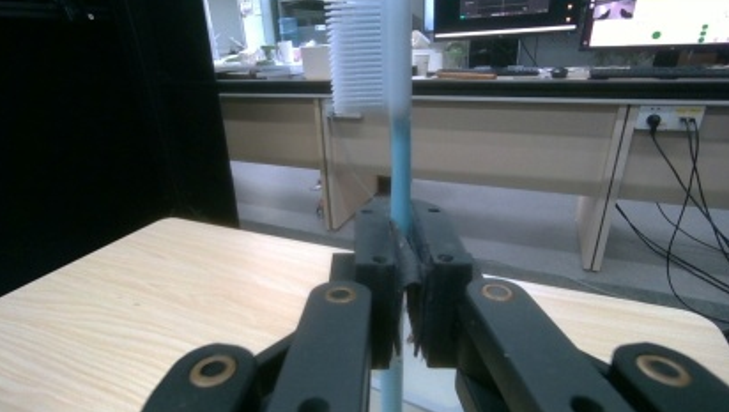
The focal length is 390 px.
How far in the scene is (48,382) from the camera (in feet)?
1.176

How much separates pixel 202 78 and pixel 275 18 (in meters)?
3.197

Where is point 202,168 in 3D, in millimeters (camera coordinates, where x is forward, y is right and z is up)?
(1467, -620, 142)

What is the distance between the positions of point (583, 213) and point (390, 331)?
2.003m

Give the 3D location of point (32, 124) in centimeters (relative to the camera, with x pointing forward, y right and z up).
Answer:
(112.8, -98.5, 24.2)

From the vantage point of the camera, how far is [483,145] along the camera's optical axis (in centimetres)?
155.7

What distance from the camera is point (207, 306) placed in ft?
1.483

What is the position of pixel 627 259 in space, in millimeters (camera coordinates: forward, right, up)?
(1657, 1136, -230)

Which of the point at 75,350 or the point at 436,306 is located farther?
the point at 75,350

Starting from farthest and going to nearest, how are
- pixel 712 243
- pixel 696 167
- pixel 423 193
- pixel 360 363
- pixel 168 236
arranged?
pixel 423 193
pixel 712 243
pixel 696 167
pixel 168 236
pixel 360 363

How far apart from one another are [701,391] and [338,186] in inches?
73.71

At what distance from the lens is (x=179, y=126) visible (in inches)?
56.34

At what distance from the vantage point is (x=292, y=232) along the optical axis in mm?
2015

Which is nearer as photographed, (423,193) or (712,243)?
(712,243)

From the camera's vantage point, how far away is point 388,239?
9.0 centimetres

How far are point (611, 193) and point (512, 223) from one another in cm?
62.7

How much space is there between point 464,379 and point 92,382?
0.412 meters

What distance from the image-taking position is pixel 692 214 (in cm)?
173.4

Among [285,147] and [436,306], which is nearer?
[436,306]

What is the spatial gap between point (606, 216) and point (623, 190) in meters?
0.126

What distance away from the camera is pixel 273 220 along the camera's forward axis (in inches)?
85.06

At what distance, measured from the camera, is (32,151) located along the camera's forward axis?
3.733 feet

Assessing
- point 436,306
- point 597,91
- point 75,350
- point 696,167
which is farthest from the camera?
point 696,167
